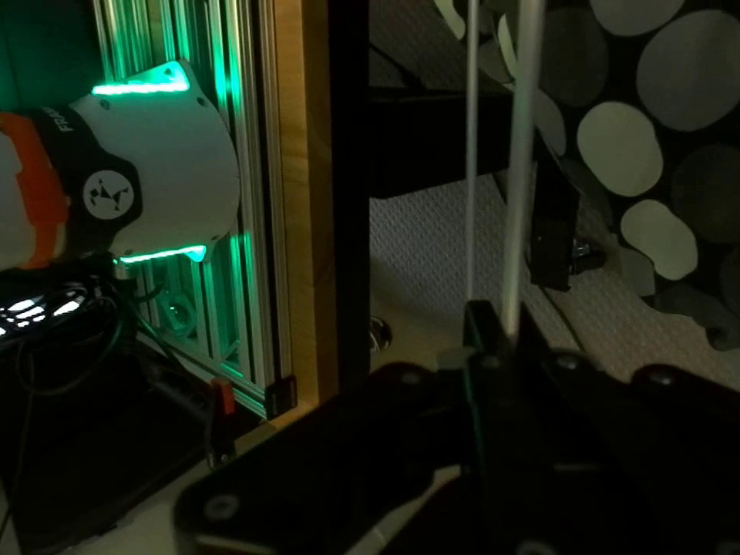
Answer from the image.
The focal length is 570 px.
- The spot at <559, 342> is how far from the camera? No need to be exact.
- 126 centimeters
- Depth of the spot at <210, 400> from the viewer? No need to be exact.
- 65 centimeters
- which is nearer, the spot at <466, 357> or the spot at <396, 325>
- the spot at <466, 357>
- How far from the camera would you say the spot at <681, 200> is? No need to be exact.
- 31 centimeters
- How far apart, point to point, are the spot at <16, 475> and the spot at <473, 344>? No need to be exact.
- 108 centimeters
- So how far away from us is the spot at <473, 344> in this picture? No need to be exact.
- 15 centimeters
- is the spot at <16, 475> further away than 150 centimeters from cam
(yes/no)
- no
